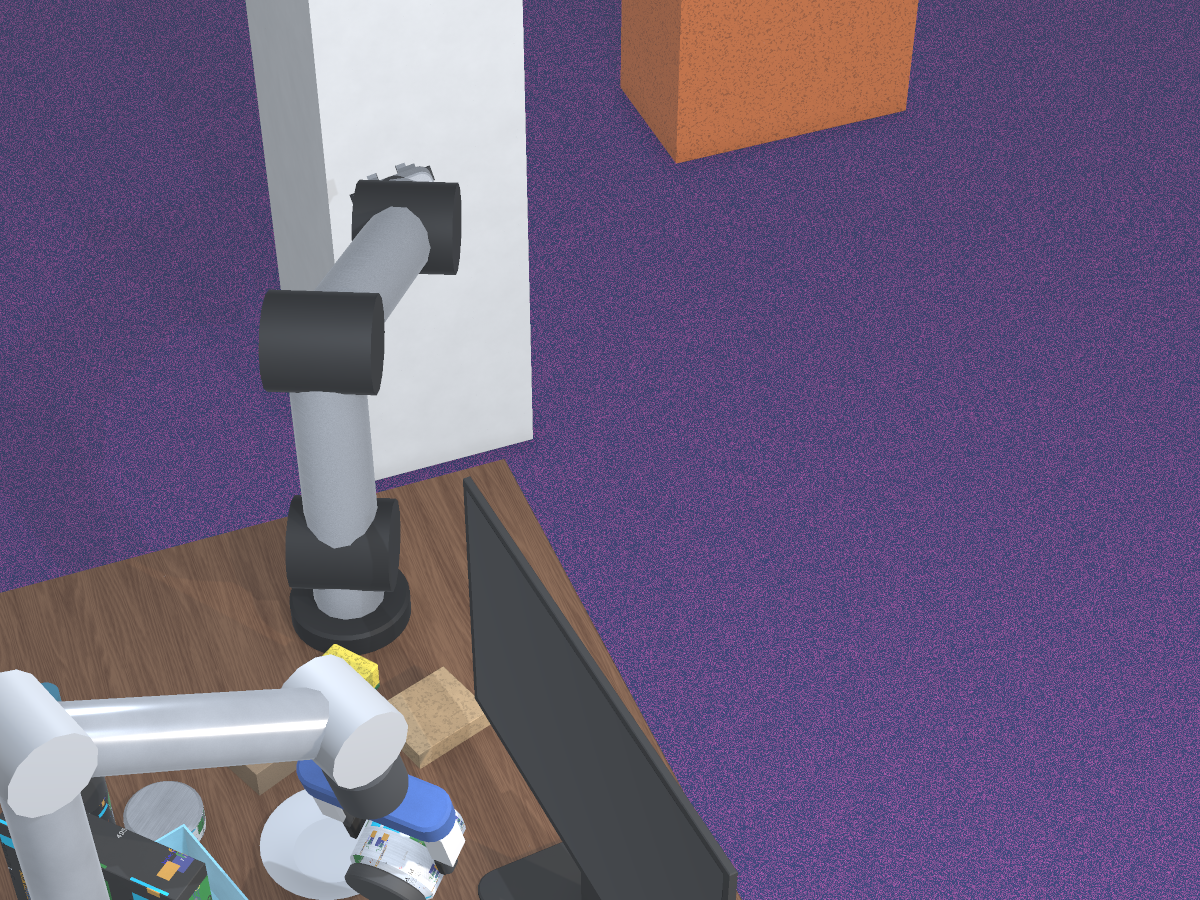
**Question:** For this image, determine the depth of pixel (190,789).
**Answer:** About 2.36 metres

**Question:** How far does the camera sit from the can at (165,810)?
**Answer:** About 2.34 metres

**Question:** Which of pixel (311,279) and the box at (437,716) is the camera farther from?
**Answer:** Pixel (311,279)

